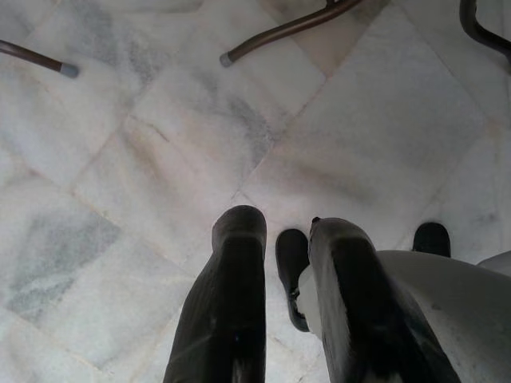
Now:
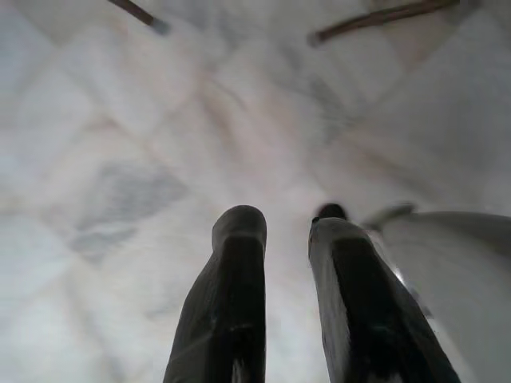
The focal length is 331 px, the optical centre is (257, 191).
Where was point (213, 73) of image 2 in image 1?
[130, 108]
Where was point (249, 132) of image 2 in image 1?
[175, 162]
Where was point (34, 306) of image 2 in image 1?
out of view
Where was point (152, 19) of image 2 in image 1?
[61, 64]
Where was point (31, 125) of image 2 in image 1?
out of view
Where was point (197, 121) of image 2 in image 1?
[121, 160]
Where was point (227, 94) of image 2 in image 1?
[148, 127]
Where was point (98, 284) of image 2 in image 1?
[43, 343]
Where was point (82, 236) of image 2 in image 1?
[19, 296]
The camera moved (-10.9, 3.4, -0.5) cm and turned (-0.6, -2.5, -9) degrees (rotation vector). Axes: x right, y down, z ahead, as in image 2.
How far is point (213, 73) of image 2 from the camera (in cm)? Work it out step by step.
In image 1: (130, 108)
Lens distortion: small
Corrected for the turn = (130, 108) rotated by (0.6, 2.5, 9) degrees = (160, 88)
Parallax in x = 160 - 213 = -53 px
Pixels from centre = 160 - 257 = -97 px
Depth = (focal length * move right - pixels from centre * move ahead) / parallax = (331 * (-10.9) - (-97) * (-0.5)) / (-53) = (-3607.9 - 48.5) / (-53) = -3656.4 / (-53) = 69.0 cm
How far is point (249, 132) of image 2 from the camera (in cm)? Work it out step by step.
In image 1: (175, 162)
Lens distortion: small
Corrected for the turn = (175, 162) rotated by (0.6, 2.5, 9) degrees = (196, 148)
Parallax in x = 196 - 249 = -53 px
Pixels from centre = 196 - 257 = -61 px
Depth = (focal length * move right - pixels from centre * move ahead) / parallax = (331 * (-10.9) - (-61) * (-0.5)) / (-53) = (-3607.9 - 30.5) / (-53) = -3638.4 / (-53) = 68.6 cm
